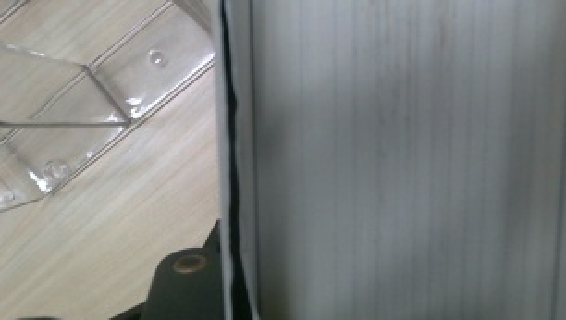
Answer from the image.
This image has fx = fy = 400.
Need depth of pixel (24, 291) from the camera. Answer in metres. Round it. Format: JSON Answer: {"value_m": 0.28}
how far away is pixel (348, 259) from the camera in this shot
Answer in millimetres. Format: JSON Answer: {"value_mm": 59}
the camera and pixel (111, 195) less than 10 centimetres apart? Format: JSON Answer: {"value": false}
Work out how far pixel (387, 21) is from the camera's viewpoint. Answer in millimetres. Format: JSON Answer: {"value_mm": 56}
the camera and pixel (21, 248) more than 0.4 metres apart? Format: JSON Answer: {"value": false}
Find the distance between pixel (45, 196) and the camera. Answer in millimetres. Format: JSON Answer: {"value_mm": 276}
